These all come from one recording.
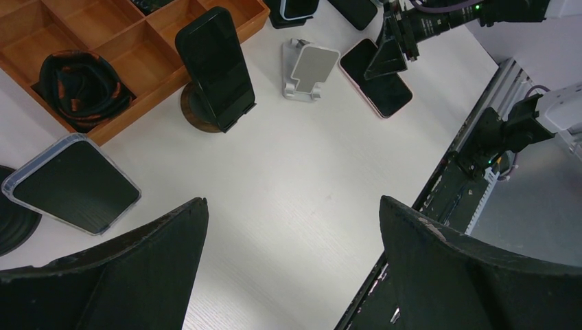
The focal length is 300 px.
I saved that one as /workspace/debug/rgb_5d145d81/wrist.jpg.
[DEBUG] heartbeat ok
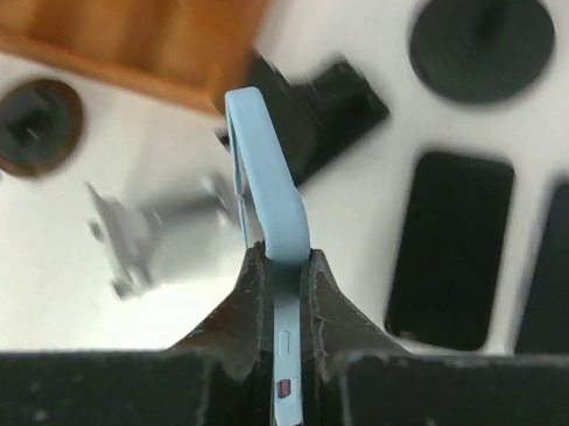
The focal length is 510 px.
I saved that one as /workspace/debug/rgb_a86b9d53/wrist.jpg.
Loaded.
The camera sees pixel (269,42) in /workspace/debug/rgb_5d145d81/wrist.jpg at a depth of 530 mm.
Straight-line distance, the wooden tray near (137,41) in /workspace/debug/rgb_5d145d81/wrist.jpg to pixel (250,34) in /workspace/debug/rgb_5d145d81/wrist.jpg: 177 mm.
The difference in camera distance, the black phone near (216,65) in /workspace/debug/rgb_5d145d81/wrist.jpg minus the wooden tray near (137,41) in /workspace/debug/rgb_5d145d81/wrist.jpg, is -83 mm.
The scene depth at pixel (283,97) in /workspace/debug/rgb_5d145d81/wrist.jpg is 518 mm.
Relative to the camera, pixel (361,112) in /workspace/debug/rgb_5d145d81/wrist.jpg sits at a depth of 573 mm.
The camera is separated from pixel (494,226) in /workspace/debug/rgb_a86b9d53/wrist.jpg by 369 mm.
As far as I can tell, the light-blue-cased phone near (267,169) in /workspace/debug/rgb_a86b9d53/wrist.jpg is 131 mm from the camera.
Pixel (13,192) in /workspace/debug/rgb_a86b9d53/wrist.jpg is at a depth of 442 mm.
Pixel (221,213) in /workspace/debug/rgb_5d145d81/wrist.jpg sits 442 mm from the camera.
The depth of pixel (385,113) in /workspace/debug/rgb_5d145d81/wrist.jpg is 582 mm.
